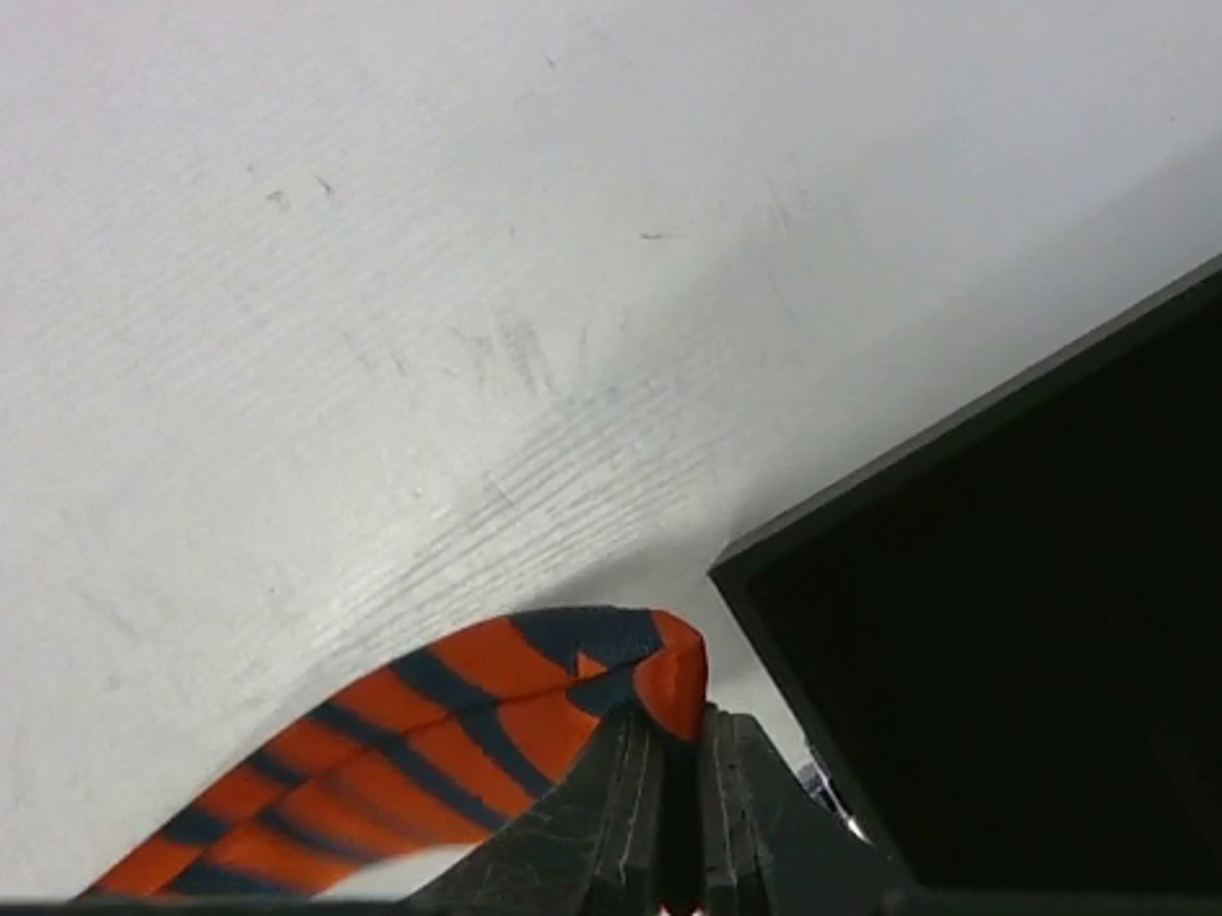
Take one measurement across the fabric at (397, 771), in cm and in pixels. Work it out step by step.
Real span ≈ 5.9 cm
Opposite edges: (356, 681), (431, 844)
Span in the image = sqrt((431 - 356)^2 + (844 - 681)^2) = 179 px
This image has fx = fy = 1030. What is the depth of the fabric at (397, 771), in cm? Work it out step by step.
Depth = focal length * real span / span in the image = 1030 * 5.9 / 179 = 33.9 cm
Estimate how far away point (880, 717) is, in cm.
25.7
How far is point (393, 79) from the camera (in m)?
0.314
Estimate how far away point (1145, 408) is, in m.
0.242
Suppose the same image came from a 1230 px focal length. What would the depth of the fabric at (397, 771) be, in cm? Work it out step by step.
Depth = focal length * real span / span in the image = 1230 * 5.9 / 179 = 40.5 cm
